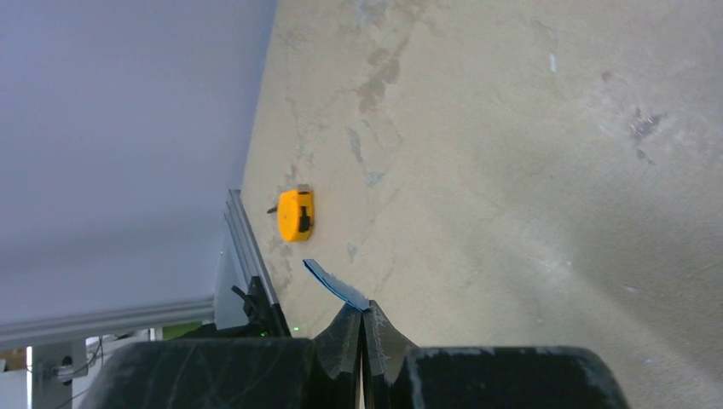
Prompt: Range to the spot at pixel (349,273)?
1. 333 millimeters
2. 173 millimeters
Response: 1

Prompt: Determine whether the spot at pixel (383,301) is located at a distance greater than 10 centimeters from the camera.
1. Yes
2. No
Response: 1

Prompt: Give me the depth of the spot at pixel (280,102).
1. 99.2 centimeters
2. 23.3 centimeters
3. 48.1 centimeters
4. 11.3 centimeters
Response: 3

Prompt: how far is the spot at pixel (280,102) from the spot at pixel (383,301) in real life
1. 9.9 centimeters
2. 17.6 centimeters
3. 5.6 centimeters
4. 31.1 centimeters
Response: 4

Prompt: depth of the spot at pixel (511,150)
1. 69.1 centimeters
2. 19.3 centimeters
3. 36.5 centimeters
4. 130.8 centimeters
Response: 2

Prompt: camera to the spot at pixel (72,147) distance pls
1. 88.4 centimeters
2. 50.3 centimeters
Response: 2

